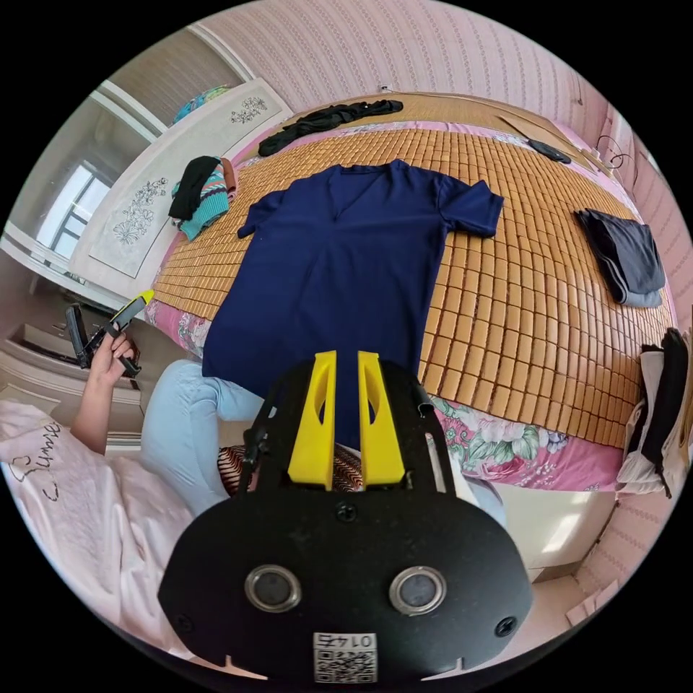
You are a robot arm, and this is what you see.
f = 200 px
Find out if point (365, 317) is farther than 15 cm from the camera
Yes.
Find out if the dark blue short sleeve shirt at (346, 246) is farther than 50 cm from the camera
No.
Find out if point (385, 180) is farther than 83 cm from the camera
No.
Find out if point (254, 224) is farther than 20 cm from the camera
Yes.
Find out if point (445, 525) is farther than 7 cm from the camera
No.
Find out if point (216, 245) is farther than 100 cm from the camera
No.
